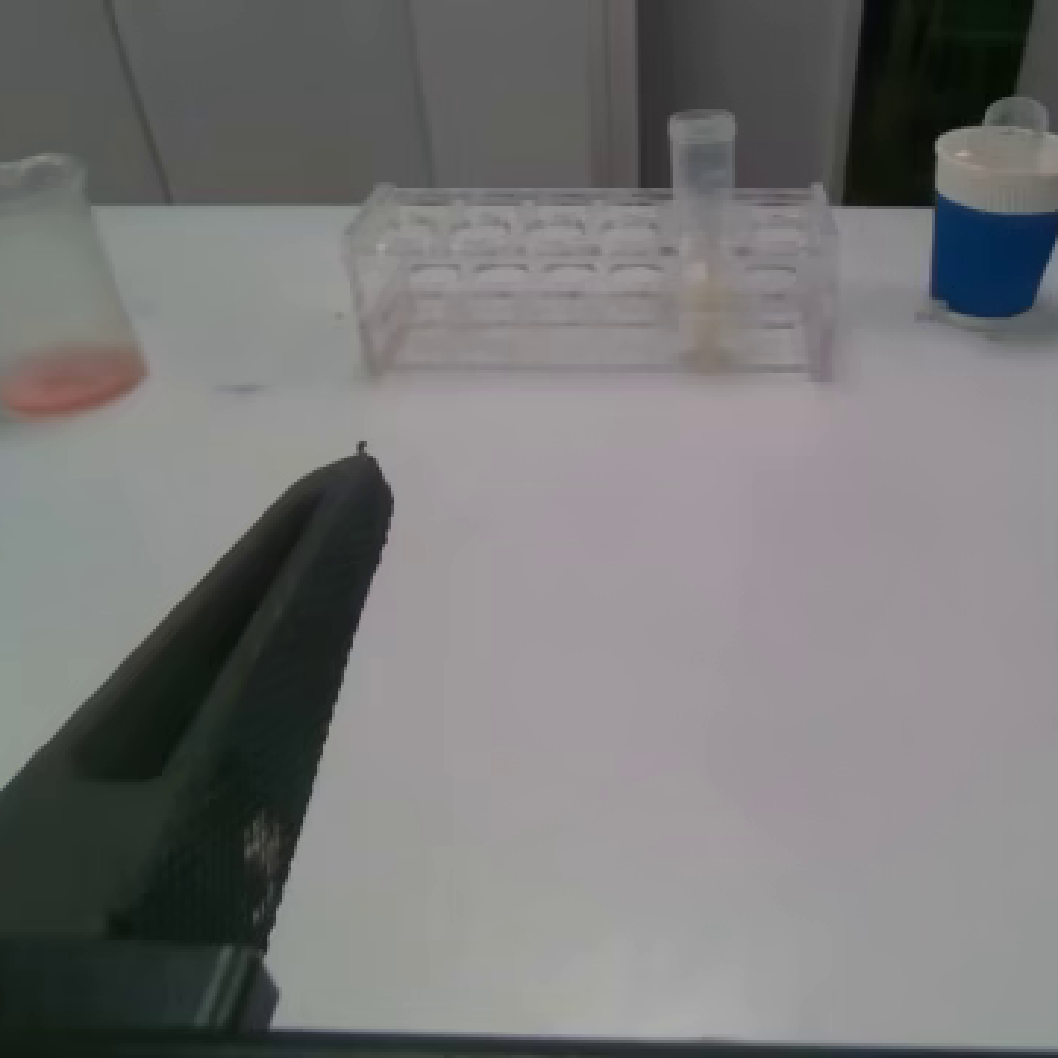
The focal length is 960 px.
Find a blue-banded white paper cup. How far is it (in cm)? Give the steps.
Position in the image: (1009, 166)
Opposite edges: (949, 314), (1031, 100)
Size in pixels = sqrt((1031 - 949)**2 + (314 - 100)**2) = 229 px
True size ~ 11.7 cm
Depth = focal length * true size / size in pixels = 960 * 11.7 / 229 = 49.0 cm
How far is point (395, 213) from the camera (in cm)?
49.7
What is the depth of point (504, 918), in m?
0.266
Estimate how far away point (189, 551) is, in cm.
38.6
